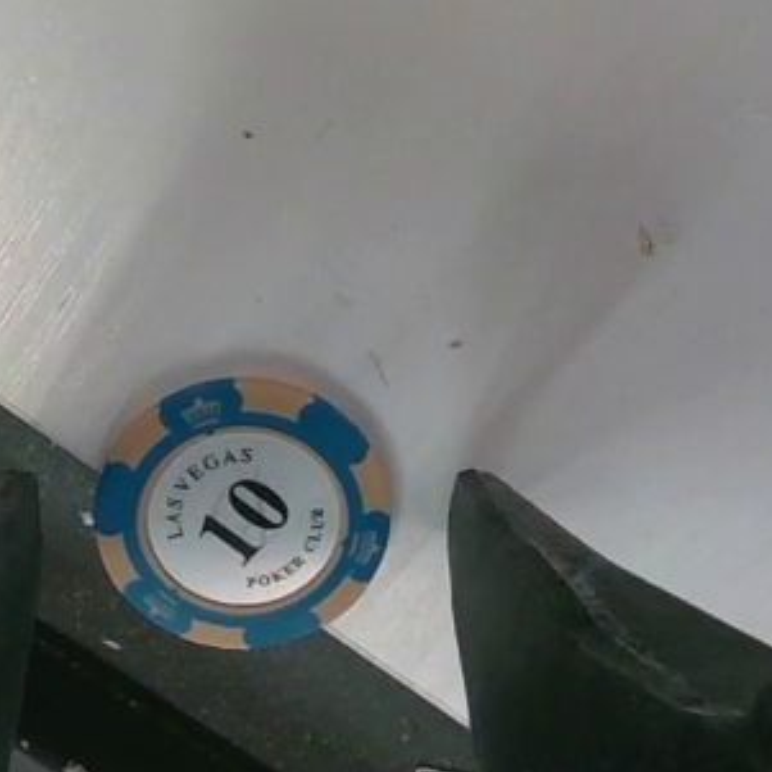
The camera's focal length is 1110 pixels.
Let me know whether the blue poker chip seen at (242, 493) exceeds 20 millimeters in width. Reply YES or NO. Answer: YES.
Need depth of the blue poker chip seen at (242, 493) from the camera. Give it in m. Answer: 0.147 meters.
